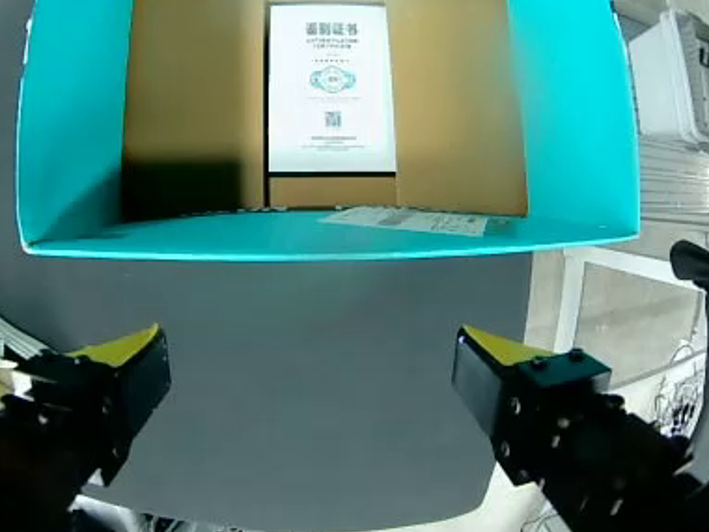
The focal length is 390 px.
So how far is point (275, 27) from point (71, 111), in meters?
About 0.197 m.
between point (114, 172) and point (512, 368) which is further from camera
The more distant is point (114, 172).
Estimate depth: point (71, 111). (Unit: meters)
Point (71, 111) sits about 0.214 m away.
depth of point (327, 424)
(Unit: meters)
0.388 m, roughly.
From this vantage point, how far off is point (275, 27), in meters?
Looks like 0.306 m.
